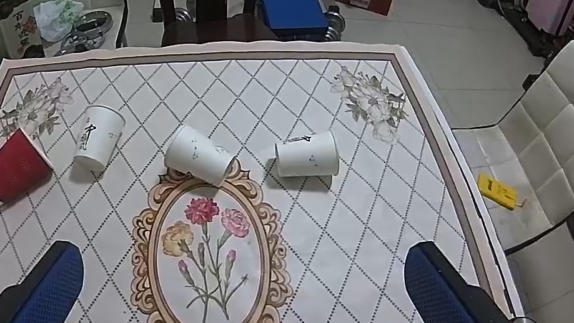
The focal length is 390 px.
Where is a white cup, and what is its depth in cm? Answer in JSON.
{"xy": [192, 153], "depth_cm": 55.0}
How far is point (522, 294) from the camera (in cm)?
109.5
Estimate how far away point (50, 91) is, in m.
0.69
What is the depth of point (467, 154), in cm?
103.9
